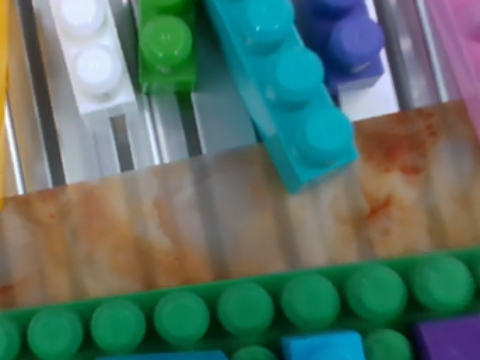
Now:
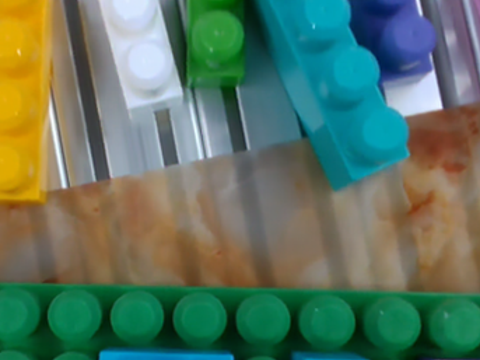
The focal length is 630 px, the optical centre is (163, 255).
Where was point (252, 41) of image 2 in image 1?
[204, 46]
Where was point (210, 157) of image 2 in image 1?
[166, 162]
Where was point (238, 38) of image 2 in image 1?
[186, 42]
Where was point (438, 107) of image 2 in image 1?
[394, 110]
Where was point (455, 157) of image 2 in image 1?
[412, 160]
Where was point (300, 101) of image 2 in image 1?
[252, 105]
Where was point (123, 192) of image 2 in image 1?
[79, 198]
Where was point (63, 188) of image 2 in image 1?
[19, 194]
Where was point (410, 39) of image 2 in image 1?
[357, 41]
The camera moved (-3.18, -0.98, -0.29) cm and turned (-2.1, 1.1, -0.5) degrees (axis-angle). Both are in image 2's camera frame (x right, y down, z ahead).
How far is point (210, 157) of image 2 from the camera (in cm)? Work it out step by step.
Match in image 1: (166, 162)
Lens distortion: small
With the camera's turn undone = (166, 162) rotated by (2.1, -1.1, 0.5) degrees = (155, 138)
Disparity in x = 155 − 210 = -55 px
Pixels from centre = 155 − 163 = -8 px
Depth = (focal length × move right − pixels from centre × move ahead) ÷ disparity = (630 × (-3.18) − (-8) × (-0.29)) ÷ (-55) = (-2003.4 − 2.32) ÷ (-55) = -2005.72 ÷ (-55) = 36.5 cm
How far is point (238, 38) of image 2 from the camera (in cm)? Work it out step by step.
Match in image 1: (186, 42)
Lens distortion: small
With the camera's turn undone = (186, 42) rotated by (2.1, -1.1, 0.5) degrees = (176, 16)
Disparity in x = 176 − 238 = -62 px
Pixels from centre = 176 − 163 = 13 px
Depth = (focal length × move right − pixels from centre × move ahead) ÷ disparity = (630 × (-3.18) − 13 × (-0.29)) ÷ (-62) = (-2003.4 − (-3.77)) ÷ (-62) = -1999.63 ÷ (-62) = 32.3 cm
